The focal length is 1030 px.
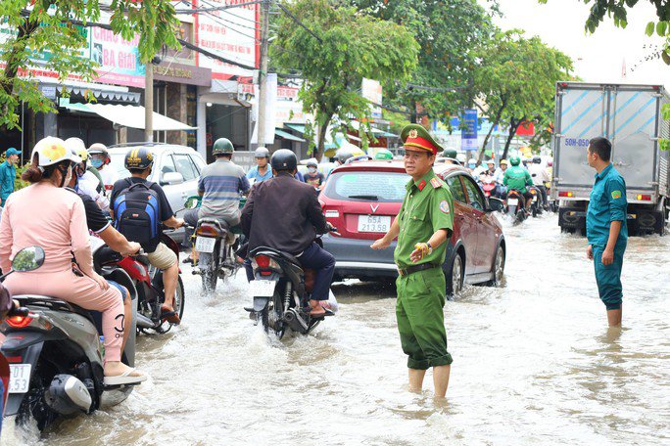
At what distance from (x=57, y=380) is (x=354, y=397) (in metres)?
2.29

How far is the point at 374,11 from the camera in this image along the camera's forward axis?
39938mm

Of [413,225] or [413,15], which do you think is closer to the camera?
[413,225]

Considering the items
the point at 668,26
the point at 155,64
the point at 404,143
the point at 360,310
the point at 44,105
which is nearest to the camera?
the point at 404,143

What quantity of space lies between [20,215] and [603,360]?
5.03 meters

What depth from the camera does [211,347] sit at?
28.0 ft

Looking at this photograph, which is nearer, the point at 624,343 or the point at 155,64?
the point at 624,343

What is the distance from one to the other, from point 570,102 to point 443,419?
655 inches

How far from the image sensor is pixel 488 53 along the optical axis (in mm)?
43938

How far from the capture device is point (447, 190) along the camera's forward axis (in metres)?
6.47

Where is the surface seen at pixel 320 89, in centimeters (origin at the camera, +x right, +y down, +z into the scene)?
(-43, -406, 3122)

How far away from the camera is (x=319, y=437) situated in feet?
19.3

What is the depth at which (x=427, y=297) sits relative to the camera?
20.8ft

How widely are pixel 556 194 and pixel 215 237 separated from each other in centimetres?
1254

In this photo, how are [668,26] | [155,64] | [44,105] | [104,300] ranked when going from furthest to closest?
[155,64] → [44,105] → [668,26] → [104,300]

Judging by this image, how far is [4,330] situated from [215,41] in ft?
91.3

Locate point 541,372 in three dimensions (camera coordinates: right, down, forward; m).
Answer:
(1.58, 1.14, 7.86)

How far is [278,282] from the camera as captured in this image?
27.9 ft

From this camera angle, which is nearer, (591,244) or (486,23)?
(591,244)

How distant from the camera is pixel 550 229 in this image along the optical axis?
25.3 m

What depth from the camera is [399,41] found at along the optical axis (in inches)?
1217

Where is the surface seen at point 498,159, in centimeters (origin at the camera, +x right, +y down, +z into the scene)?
(1128, -437, 7106)

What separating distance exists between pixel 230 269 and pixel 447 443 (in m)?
6.19
